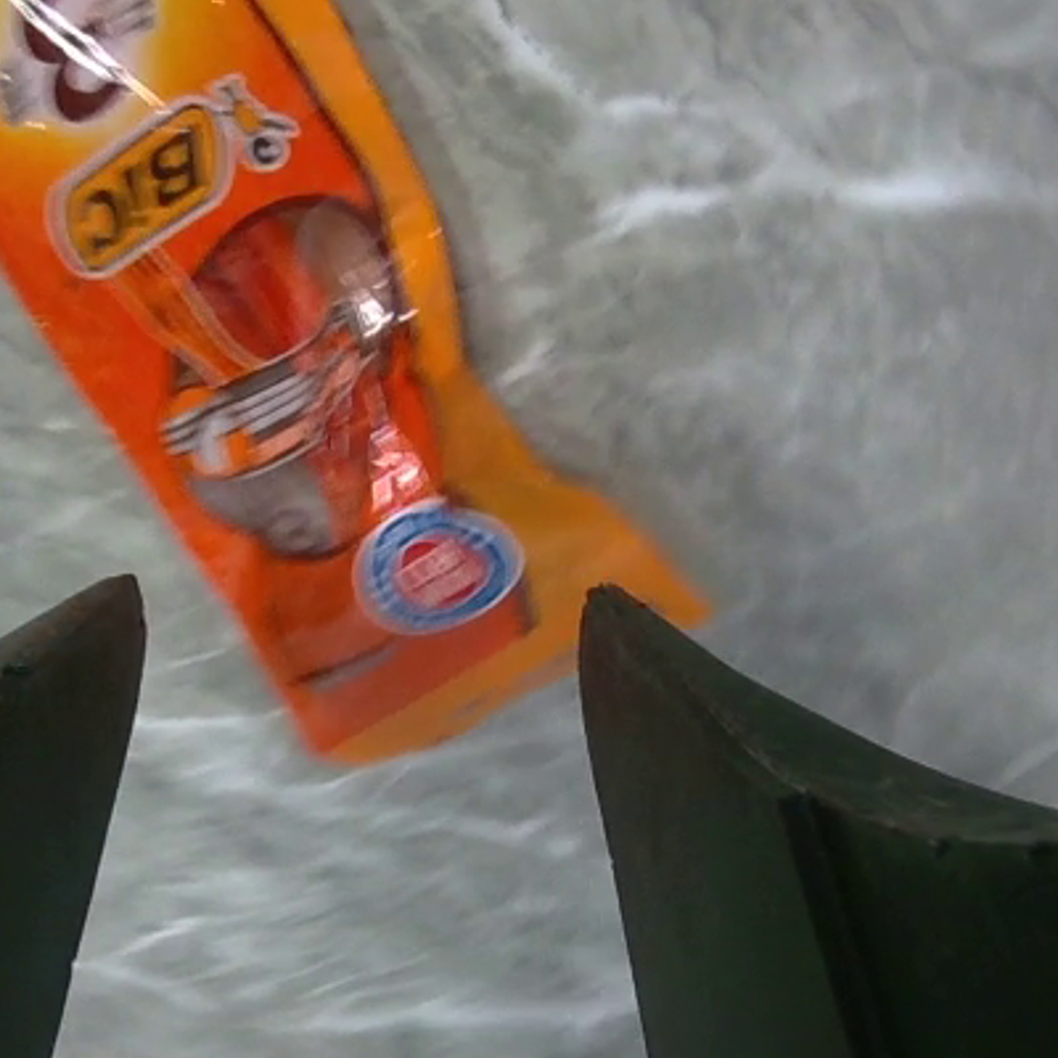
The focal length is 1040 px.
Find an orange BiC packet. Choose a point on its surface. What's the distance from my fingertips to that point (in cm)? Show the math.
Where the fingertips would meet: pixel (351, 605), depth ≈ 14.9 cm
Orange BiC packet: pixel (101, 38), depth ≈ 14.6 cm
Ahead = object depth - fingertip depth = 14.6 - 14.9 = -0.3 cm
Right of the fingertips ≈ -3.5 cm
Down from the fingertips ≈ -8.0 cm
Distance = sqrt(ahead^2 + right^2 + down^2) = sqrt((-0.3)^2 + (-3.5)^2 + (-8.0)^2) = 8.7 cm
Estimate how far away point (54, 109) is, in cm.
15.0
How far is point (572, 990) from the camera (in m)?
0.236
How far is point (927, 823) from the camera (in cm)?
6.4
